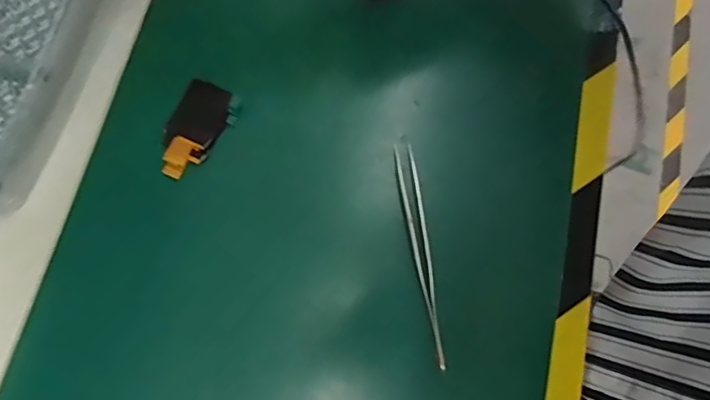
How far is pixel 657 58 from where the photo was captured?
1.14 m

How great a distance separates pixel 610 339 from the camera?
1.165 ft

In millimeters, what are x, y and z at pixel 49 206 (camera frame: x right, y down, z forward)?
(-183, 4, 328)

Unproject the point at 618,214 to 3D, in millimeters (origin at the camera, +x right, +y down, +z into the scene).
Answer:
(528, 29, 1098)

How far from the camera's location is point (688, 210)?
0.880 ft

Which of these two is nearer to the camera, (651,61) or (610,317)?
(610,317)

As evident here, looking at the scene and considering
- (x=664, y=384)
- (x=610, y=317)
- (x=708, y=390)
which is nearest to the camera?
(x=708, y=390)

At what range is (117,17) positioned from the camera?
0.35 m

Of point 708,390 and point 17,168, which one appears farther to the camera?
point 17,168

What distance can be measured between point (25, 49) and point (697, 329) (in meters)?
0.42

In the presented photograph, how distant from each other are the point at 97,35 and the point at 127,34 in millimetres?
18

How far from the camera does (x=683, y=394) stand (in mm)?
291

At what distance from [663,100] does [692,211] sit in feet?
3.40

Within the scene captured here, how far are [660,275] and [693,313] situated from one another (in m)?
0.03

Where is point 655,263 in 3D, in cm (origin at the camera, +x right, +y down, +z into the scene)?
(15.9, 3.4, 29.1)

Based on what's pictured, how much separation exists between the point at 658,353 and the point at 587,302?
58 millimetres

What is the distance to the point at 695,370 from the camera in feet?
0.94

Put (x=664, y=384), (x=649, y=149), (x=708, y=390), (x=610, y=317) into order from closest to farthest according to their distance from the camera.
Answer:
(x=708, y=390) < (x=664, y=384) < (x=610, y=317) < (x=649, y=149)

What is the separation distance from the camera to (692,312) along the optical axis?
0.29 m

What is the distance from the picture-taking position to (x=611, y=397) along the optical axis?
341 millimetres

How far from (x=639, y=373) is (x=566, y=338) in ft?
0.22

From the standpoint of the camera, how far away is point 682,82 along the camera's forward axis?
3.908 ft

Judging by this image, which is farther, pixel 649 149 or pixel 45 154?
pixel 649 149
